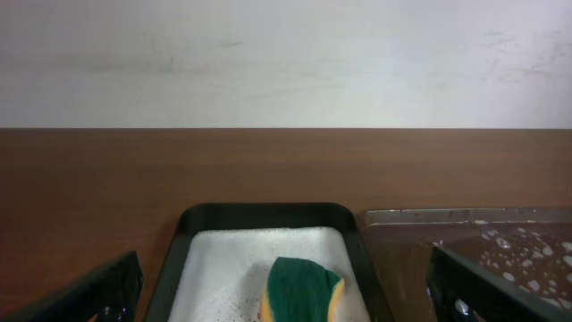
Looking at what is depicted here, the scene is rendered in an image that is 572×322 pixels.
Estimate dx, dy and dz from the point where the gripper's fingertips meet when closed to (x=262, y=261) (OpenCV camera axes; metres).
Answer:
(-0.025, 0.072, 0.211)

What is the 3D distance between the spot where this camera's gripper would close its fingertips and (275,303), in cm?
15.8

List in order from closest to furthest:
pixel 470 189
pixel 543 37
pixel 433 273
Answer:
pixel 433 273
pixel 470 189
pixel 543 37

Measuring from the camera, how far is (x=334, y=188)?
1.436ft

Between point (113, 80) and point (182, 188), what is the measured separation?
0.997 ft

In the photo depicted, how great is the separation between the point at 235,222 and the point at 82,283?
0.27 metres

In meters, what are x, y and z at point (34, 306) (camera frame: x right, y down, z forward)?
(-0.054, 0.031, 0.062)

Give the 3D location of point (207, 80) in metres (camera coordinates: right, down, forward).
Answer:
(-0.157, -0.162, 0.575)

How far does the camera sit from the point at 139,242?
326 mm

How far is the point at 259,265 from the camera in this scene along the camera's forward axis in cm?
30.2

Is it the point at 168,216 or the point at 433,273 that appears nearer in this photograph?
the point at 433,273

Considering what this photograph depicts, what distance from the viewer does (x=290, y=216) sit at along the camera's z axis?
0.34 meters

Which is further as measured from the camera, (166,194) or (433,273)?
(166,194)

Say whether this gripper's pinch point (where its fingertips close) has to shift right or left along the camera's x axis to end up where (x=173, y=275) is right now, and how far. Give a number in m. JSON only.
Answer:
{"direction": "left", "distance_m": 0.103}

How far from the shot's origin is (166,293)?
24.8cm

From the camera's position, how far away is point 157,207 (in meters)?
0.38

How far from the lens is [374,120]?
2.124ft

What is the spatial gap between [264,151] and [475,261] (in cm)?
35.1

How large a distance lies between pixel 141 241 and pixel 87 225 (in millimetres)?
78

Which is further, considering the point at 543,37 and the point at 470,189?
the point at 543,37

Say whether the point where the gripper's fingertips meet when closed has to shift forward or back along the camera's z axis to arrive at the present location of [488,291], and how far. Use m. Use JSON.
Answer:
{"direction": "back", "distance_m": 0.027}

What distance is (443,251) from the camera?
8.8cm

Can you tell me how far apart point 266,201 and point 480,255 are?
0.869ft

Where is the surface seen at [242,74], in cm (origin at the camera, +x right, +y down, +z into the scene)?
(-8.8, -17.3, 57.6)

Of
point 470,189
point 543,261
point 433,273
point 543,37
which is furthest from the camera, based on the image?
point 543,37

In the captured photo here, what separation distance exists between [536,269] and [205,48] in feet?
1.93

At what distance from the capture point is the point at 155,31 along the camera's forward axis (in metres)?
0.53
